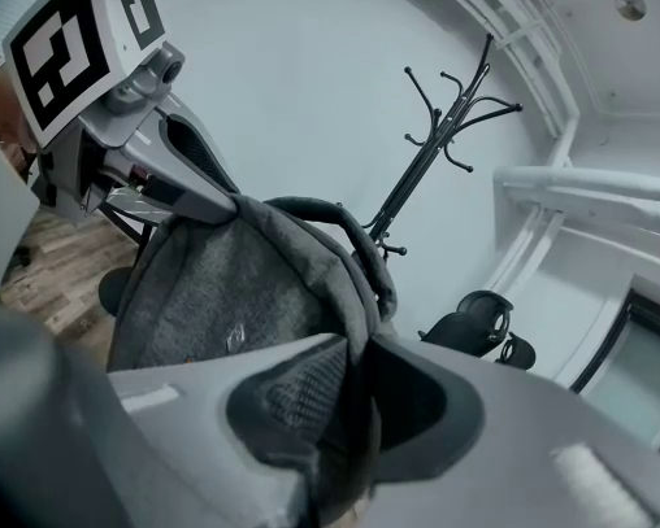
Prompt: Find the real distance, not the image one, between the point at (x=359, y=79) and the point at (x=255, y=330). Give it in centimeters.
Response: 140.3

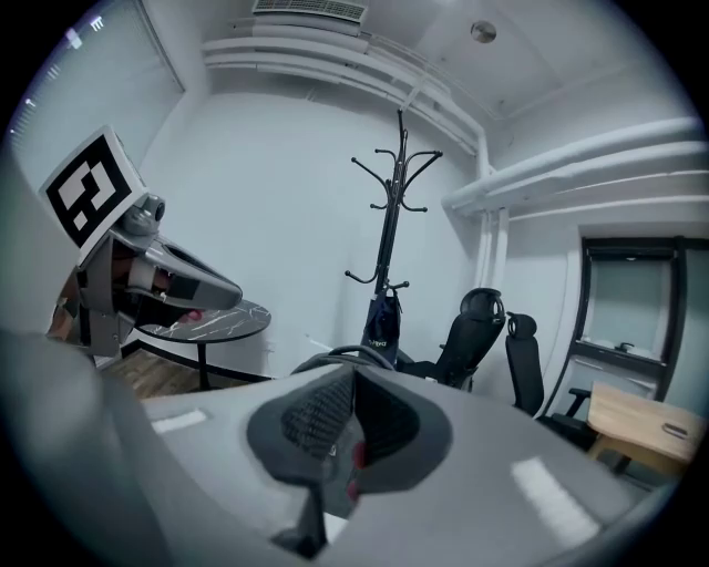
Prompt: Find the real distance, not the image one, between the point at (x=487, y=257) and the point at (x=215, y=349). Give it in centimeters.
Response: 256.0

